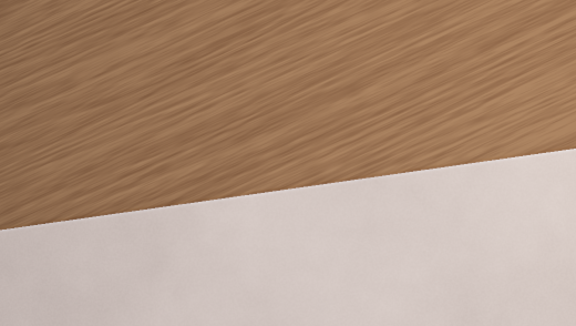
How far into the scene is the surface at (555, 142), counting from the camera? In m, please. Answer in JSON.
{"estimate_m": 0.269}
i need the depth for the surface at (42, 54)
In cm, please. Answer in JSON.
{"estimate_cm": 28.9}
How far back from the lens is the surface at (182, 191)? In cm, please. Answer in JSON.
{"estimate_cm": 28.1}
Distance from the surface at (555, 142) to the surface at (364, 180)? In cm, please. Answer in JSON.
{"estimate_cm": 8.4}
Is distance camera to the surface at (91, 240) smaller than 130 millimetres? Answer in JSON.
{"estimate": false}
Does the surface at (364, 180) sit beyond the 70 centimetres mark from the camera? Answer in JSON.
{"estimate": false}
